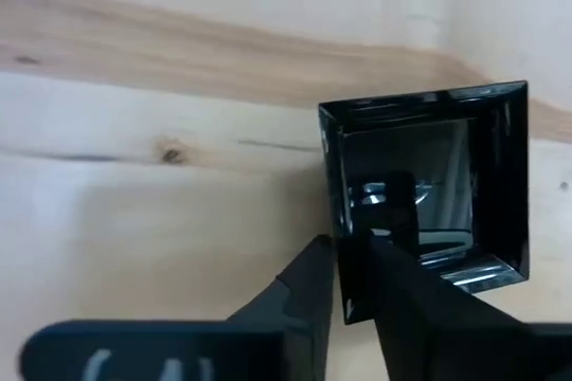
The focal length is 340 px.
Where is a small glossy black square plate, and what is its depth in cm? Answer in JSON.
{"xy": [425, 149], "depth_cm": 10.8}
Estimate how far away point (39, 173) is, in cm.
9.5
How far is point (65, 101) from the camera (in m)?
0.094
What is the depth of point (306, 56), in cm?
10.7
